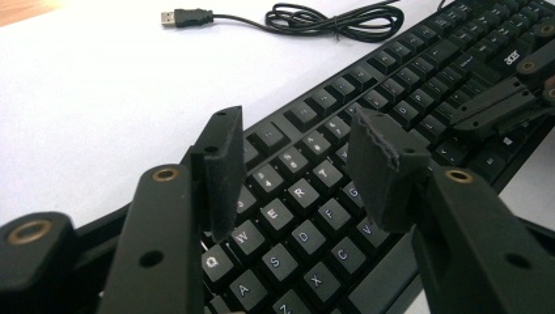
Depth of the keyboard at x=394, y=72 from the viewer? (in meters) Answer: approximately 0.212 meters
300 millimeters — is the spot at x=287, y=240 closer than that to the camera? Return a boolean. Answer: true
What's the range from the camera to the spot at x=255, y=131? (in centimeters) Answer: approximately 17.2 centimeters
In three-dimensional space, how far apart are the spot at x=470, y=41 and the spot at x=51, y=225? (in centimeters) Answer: approximately 29.3 centimeters
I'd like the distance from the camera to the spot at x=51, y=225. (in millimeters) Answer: approximately 63 millimeters
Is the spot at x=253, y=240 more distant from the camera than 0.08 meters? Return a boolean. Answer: true
